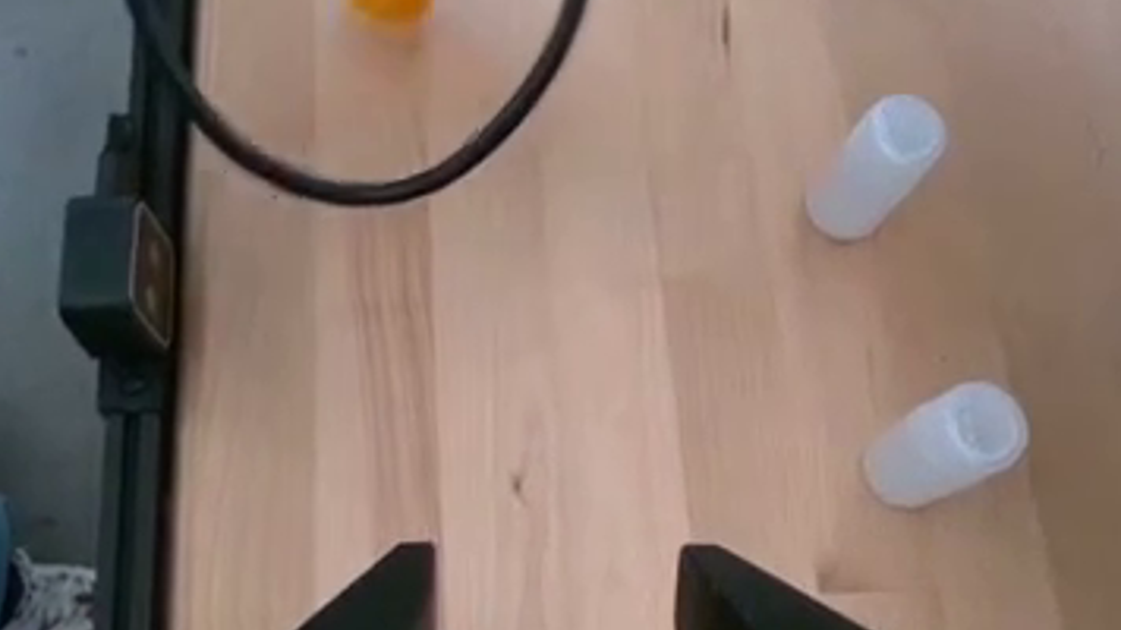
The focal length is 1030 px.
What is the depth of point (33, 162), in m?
1.31
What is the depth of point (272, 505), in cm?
38.1
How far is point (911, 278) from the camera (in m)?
0.43
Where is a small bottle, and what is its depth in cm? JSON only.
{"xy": [958, 439], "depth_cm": 34.5}
